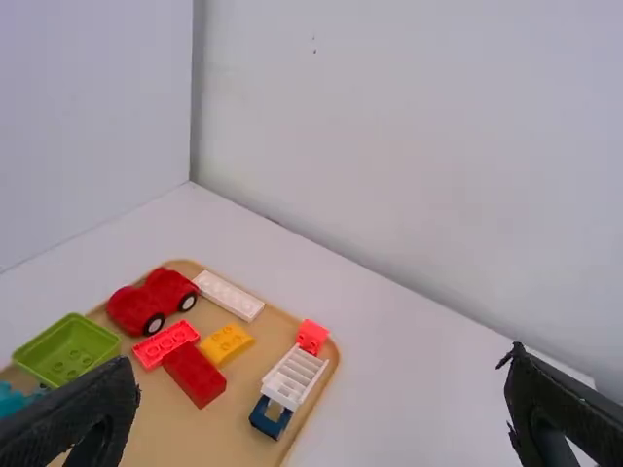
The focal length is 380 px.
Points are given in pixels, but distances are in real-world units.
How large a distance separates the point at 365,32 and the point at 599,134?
0.993 ft

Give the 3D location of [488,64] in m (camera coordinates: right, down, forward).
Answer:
(0.198, -0.203, 0.442)

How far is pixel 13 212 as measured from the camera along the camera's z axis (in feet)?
1.426

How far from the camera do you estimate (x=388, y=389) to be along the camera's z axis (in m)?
0.444

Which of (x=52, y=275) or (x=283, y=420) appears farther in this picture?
(x=52, y=275)

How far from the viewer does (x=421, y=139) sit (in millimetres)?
516

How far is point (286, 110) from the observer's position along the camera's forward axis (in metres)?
0.585

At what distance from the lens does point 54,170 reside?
458mm

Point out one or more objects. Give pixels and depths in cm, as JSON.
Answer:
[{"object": "parts tray", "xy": [174, 430], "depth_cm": 35.2}]

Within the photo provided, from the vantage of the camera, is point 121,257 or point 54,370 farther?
point 121,257

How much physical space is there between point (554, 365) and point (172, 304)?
1.737 feet

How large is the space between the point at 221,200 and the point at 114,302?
0.297m

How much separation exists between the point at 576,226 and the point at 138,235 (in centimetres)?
59.9

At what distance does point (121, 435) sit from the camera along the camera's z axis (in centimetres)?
8.7

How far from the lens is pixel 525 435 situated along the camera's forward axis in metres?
0.086

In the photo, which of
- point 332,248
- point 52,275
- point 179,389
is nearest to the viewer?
point 179,389

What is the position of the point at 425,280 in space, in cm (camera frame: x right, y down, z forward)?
(17.0, 7.0, 60.9)

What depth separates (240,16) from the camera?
0.550 meters
